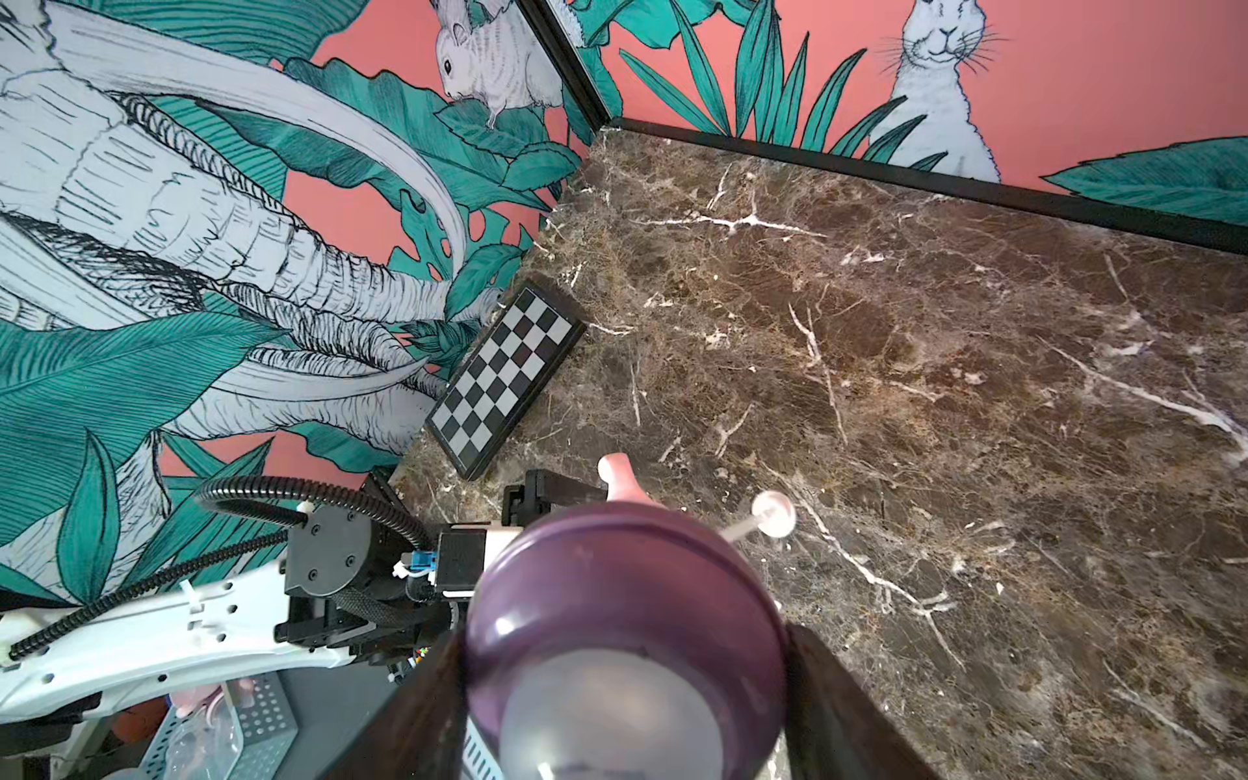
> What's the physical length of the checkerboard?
It's about 27.5 cm long.
